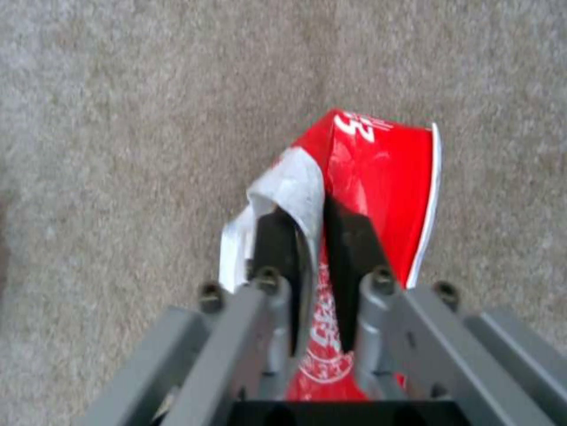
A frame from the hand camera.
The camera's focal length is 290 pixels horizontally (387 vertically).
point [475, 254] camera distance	15.5 cm
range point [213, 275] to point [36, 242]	9.8 cm
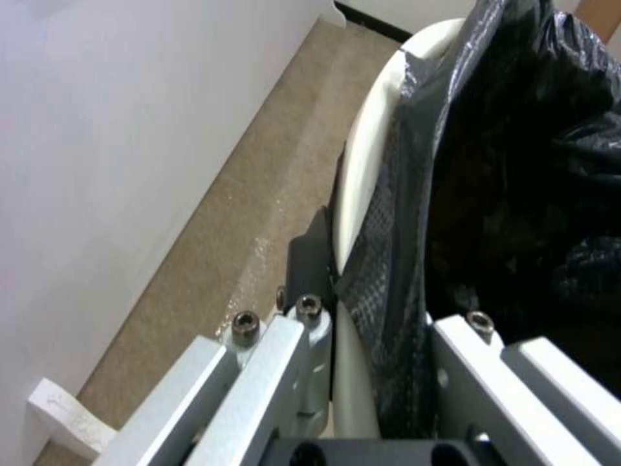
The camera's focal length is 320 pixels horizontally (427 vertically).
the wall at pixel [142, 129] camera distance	43.1 cm
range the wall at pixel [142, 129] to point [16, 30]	17.9 cm
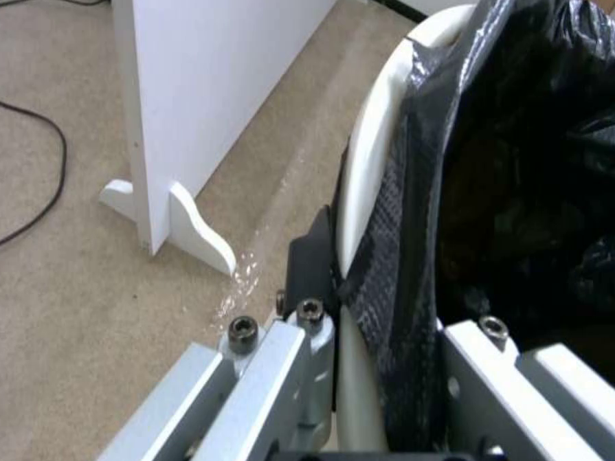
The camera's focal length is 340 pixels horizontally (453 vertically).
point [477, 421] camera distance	7.6 cm
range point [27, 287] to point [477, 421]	68.8 cm
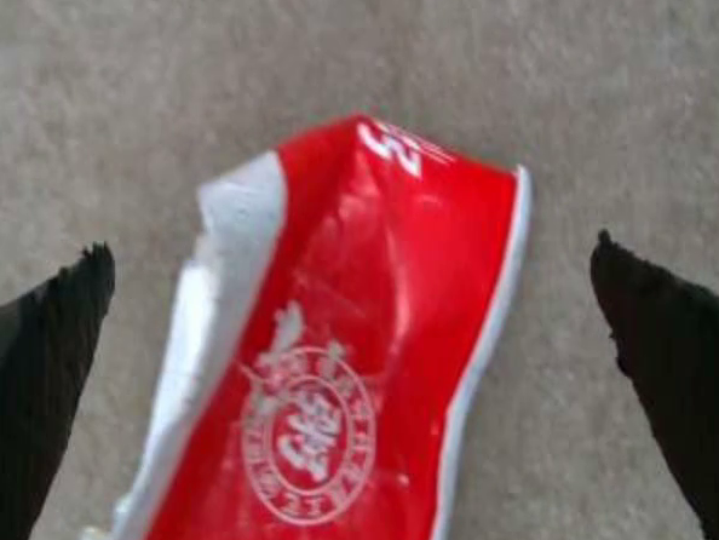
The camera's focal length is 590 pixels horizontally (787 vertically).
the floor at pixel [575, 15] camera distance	20.5 cm
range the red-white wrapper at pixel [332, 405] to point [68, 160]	11.2 cm
